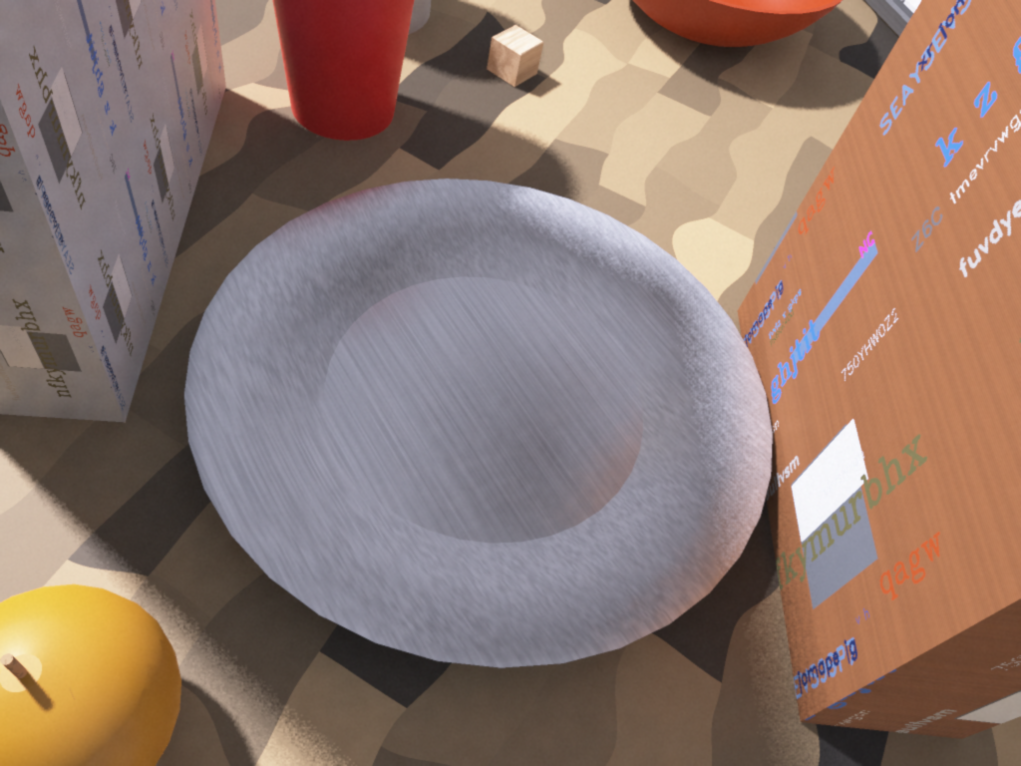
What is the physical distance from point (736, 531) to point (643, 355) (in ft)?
0.287

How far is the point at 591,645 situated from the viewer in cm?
25.1

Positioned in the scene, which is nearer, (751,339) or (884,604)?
(884,604)

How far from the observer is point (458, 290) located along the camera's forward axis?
34.8cm

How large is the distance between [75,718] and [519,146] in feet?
1.061

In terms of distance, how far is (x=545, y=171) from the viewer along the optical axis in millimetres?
411

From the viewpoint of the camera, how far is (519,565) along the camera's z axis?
0.275 metres

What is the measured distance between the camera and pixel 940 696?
237mm

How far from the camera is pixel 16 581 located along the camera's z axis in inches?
9.91

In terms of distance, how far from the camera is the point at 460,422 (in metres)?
0.309

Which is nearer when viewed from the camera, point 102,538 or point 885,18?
point 102,538

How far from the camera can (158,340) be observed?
1.025ft

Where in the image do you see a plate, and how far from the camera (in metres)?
(478, 423), 0.310 metres

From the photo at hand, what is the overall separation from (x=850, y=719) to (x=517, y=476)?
13.5 centimetres

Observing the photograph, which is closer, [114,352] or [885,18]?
[114,352]

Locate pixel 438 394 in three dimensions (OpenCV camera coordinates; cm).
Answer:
(-2.8, 0.4, 31.5)

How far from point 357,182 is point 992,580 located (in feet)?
0.991

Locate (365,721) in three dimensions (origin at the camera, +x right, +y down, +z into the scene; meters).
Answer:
(-0.044, 0.102, 0.245)
